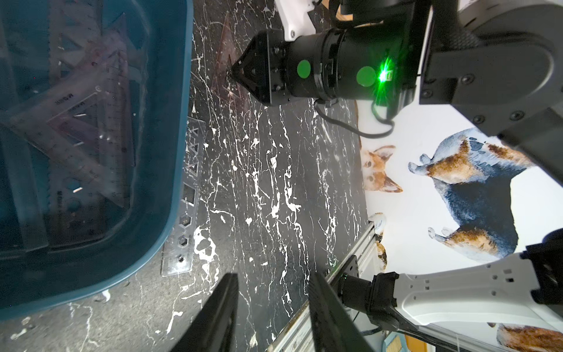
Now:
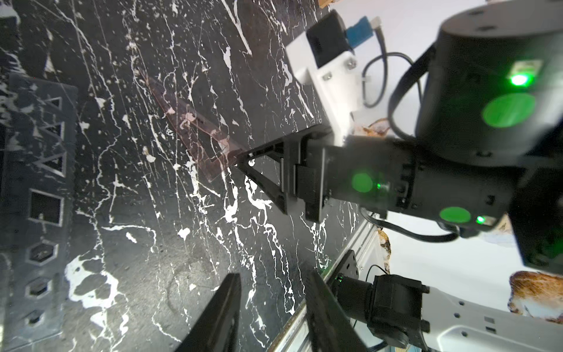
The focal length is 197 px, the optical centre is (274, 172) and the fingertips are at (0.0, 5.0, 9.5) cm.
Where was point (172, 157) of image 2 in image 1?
[245, 168]
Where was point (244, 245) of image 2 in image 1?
[281, 236]
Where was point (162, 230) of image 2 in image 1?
[238, 217]
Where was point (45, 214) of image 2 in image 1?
[188, 198]
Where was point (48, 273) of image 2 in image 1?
[187, 234]
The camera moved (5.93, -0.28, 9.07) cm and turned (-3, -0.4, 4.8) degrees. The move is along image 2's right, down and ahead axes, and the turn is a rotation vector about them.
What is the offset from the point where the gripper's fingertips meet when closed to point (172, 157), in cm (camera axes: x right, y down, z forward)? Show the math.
Same point in image 1: (245, 168)
Lens distortion: small
Corrected for the turn = (245, 168) rotated by (3, 0.4, -4.8) degrees = (246, 160)
Disparity in x = 246 - 172 = 74 px
Pixels from centre = 246 - 274 = -28 px
Depth = (focal length * move right - pixels from centre * move ahead) / disparity = (197 * 5.93 - (-28) * 9.07) / 74 = (1168.21 - (-253.96)) / 74 = 1422.17 / 74 = 19.2 cm
Right of the camera = (x - centre x) * depth / focal length = (172 - 274) * 19.2 / 197 = -9.9 cm
Down from the camera = (y - centre y) * depth / focal length = (157 - 172) * 19.2 / 197 = -1.5 cm
From the fingertips = (right, down, depth) - fingertips = (-9.9, -1.5, 19.2) - (0.0, 5.0, 9.5) = (-9.9, -6.5, 9.7) cm
Between the fingers? no
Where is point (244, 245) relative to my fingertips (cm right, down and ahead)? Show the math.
Same point in image 1: (281, 236)
Lens distortion: small
Corrected for the turn = (281, 236) rotated by (3, 0.4, -4.8) degrees = (287, 224)
Disparity in x = 287 - 244 = 43 px
Pixels from centre = 287 - 274 = 13 px
Depth = (focal length * move right - pixels from centre * move ahead) / disparity = (197 * 5.93 - 13 * 9.07) / 43 = (1168.21 - 117.91) / 43 = 1050.3 / 43 = 24.4 cm
Right of the camera ≈ -3.8 cm
Down from the camera ≈ 8.5 cm
From the fingertips = (right, down, depth) - fingertips = (-3.8, 8.5, 24.4) - (0.0, 5.0, 9.5) = (-3.8, 3.5, 14.9) cm
Between the fingers? no
